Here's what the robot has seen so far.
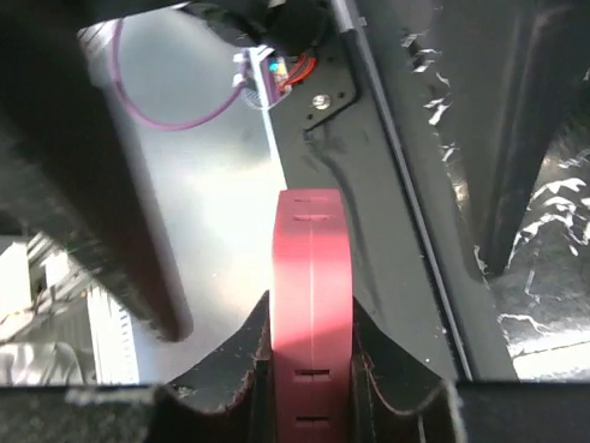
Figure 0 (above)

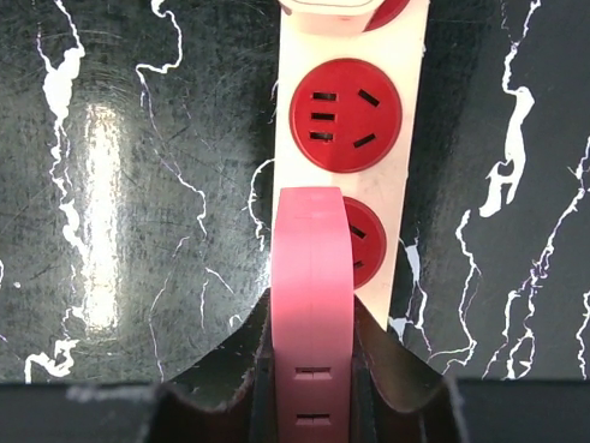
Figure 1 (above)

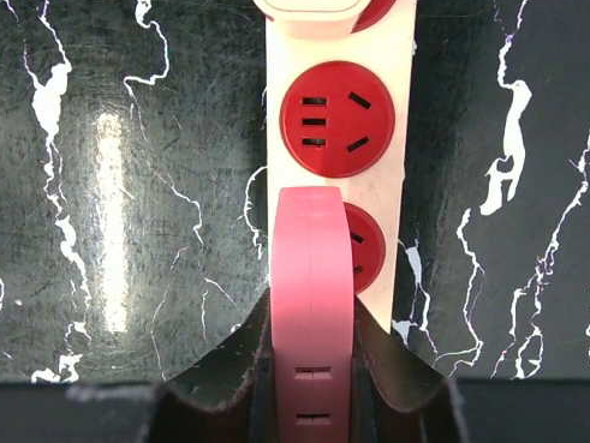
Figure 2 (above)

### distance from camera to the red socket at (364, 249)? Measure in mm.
Depth: 159 millimetres.

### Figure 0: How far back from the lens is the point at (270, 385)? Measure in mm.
Approximately 90 millimetres.

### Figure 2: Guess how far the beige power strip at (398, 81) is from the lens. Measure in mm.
About 146 millimetres from the camera.

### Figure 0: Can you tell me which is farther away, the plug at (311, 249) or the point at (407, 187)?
The point at (407, 187), I'd say.

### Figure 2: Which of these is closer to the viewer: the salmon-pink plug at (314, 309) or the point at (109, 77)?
The salmon-pink plug at (314, 309) is nearer the lens.

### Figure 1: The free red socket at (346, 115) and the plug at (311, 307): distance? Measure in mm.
I get 79 millimetres.

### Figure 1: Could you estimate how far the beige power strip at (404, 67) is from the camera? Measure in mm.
About 149 millimetres from the camera.

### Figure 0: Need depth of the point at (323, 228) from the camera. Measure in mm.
Somewhere near 102 millimetres.

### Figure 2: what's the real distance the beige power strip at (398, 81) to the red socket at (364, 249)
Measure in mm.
I'd say 55 millimetres.

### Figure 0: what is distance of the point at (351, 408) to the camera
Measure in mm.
Its depth is about 64 millimetres.

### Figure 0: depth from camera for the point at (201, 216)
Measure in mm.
Estimated at 584 millimetres.

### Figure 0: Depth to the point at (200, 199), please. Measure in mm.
The depth is 588 millimetres.

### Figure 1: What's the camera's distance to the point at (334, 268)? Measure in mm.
The camera is 97 millimetres from the point at (334, 268).

